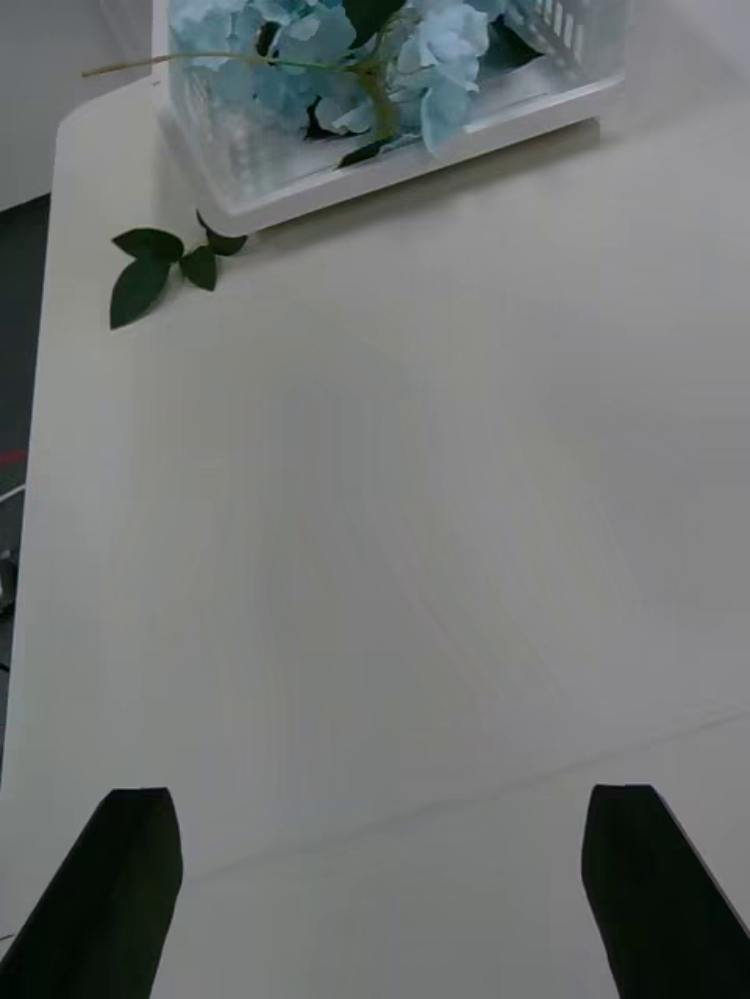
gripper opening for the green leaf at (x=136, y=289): 3.7cm
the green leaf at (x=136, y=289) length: 6.6cm
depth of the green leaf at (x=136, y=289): 52.4cm
